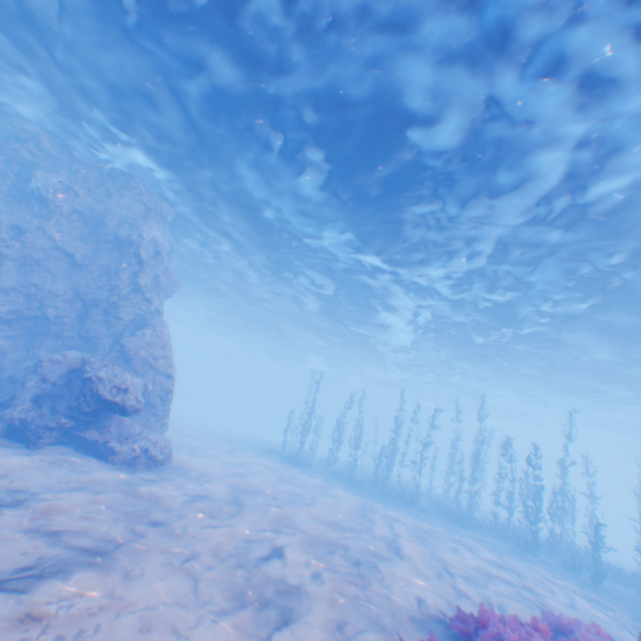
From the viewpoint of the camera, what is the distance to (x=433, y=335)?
2684cm

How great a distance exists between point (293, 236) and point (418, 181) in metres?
8.19

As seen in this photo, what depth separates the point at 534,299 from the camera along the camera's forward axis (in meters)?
17.7

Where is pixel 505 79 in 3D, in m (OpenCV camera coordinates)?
(4.84, -6.31, 8.40)

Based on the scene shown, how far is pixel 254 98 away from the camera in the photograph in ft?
35.9

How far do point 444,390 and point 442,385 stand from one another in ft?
10.1

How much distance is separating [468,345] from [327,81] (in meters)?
22.9

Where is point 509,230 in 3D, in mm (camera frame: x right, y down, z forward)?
(7883, -3743, 13383)

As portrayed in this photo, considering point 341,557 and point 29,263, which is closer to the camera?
point 341,557

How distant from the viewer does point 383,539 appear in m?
11.6

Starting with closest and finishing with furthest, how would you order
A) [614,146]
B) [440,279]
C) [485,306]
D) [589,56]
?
[589,56] → [614,146] → [440,279] → [485,306]

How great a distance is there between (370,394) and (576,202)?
2457 inches

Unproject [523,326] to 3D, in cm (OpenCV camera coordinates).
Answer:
(1322, 36, 2089)

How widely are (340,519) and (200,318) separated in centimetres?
3945

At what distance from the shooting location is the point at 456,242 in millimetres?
15047

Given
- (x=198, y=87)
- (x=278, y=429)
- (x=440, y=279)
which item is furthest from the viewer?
(x=278, y=429)

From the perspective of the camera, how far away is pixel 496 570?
39.1ft

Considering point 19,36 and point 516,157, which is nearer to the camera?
point 516,157

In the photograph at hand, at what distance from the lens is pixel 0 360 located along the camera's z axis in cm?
1321

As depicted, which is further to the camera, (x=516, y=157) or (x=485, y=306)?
(x=485, y=306)

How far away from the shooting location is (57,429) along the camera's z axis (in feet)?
33.9

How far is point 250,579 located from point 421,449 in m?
18.6

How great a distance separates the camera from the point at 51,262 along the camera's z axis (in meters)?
14.5
